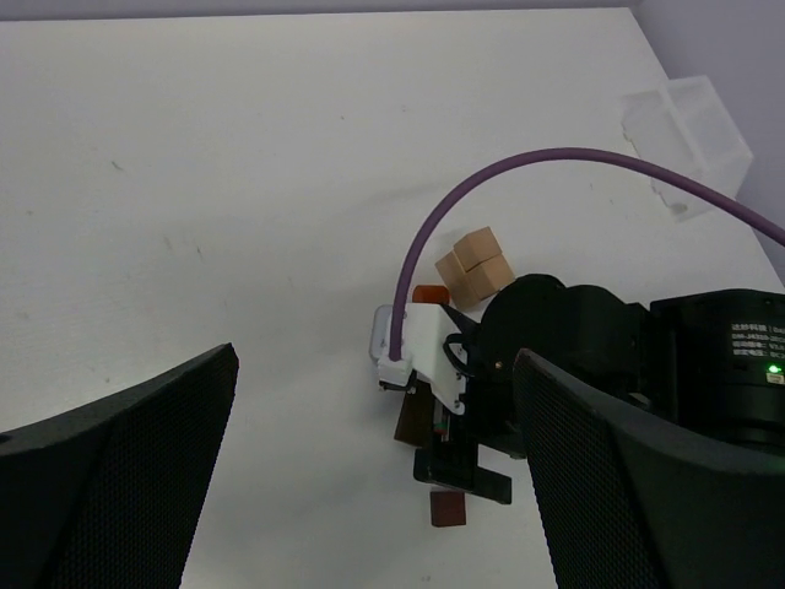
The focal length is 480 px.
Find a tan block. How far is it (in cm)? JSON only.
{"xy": [478, 246], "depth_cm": 46.4}
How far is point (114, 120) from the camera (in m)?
0.45
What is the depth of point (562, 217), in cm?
61.8
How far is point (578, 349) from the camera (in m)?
0.22
